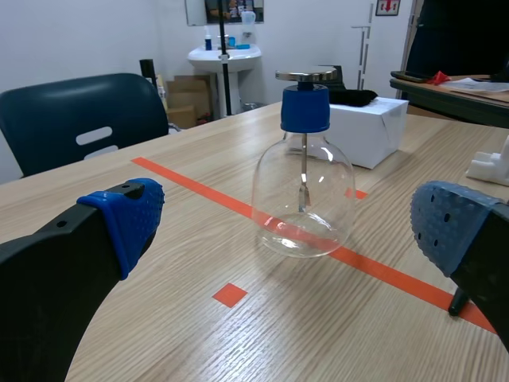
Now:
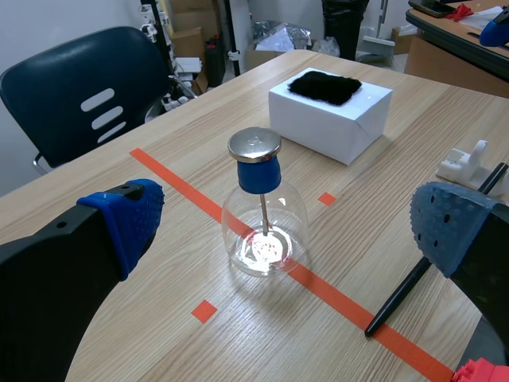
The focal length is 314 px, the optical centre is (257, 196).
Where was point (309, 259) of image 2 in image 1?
[353, 243]
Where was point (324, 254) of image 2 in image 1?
[369, 238]
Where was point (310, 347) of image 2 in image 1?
[382, 330]
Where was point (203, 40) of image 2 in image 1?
[195, 116]
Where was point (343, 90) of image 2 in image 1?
[362, 95]
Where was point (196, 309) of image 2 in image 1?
[218, 292]
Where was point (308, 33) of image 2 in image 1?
hidden
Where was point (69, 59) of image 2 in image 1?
[73, 93]
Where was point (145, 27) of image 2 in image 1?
hidden
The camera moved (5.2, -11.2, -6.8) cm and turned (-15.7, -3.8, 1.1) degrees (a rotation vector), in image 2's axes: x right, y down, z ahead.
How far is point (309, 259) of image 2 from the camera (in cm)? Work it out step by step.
Match in image 1: (353, 243)
Lens distortion: small
Without the rotation = (353, 243) rotated by (15.7, 3.8, -1.1) degrees = (376, 154)
Shift in y = 154 − 259 = -105 px
Pixels from centre = 154 − 196 = -42 px
Depth = (focal length × move down − pixels from centre × move ahead) ÷ shift = (314 × (-11.2) − (-42) × (-6.8)) ÷ (-105) = (-3516.8 − 285.6) ÷ (-105) = -3802.4 ÷ (-105) = 36.2 cm
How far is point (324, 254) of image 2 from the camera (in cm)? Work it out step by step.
Match in image 1: (369, 238)
Lens distortion: small
Without the rotation = (369, 238) rotated by (15.7, 3.8, -1.1) degrees = (393, 149)
Shift in y = 149 − 254 = -105 px
Pixels from centre = 149 − 196 = -47 px
Depth = (focal length × move down − pixels from centre × move ahead) ÷ shift = (314 × (-11.2) − (-47) × (-6.8)) ÷ (-105) = (-3516.8 − 319.6) ÷ (-105) = -3836.4 ÷ (-105) = 36.5 cm
